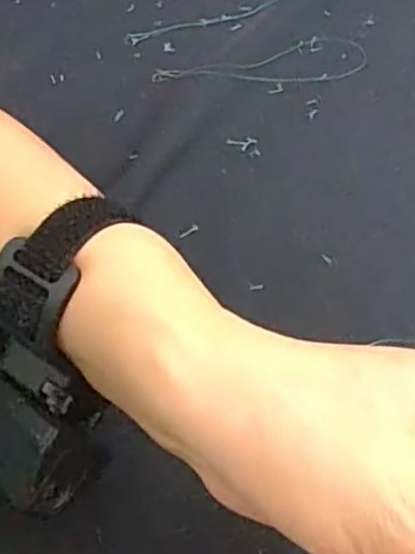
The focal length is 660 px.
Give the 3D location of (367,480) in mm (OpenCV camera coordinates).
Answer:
(38, 47, 164)

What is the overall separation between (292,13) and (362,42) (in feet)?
0.166

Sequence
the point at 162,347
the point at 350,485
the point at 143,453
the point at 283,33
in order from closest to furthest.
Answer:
the point at 350,485
the point at 162,347
the point at 143,453
the point at 283,33

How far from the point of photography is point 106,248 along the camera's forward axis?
22.0 centimetres

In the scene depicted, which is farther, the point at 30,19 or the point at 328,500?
the point at 30,19

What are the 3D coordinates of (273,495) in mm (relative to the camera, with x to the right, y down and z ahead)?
(16, 53, 173)

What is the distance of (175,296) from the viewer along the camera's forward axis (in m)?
0.207

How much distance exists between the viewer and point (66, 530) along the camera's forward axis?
0.340 m

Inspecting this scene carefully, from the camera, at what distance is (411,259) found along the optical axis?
325mm

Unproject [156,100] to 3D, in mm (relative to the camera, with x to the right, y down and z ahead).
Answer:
(-31, -105, 381)

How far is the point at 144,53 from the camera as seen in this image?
15.93 inches

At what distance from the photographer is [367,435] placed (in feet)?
0.557

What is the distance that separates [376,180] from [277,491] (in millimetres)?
220

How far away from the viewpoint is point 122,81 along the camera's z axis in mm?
395

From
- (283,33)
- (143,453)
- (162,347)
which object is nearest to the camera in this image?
(162,347)

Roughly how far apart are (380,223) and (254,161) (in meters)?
0.075

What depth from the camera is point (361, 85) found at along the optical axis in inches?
15.13

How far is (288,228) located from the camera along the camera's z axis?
338mm

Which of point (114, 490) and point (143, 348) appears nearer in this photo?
point (143, 348)

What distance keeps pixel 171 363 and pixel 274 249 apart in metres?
0.154

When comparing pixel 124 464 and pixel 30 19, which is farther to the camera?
pixel 30 19

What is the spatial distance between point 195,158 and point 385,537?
0.233 meters

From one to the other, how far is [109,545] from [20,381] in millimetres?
138
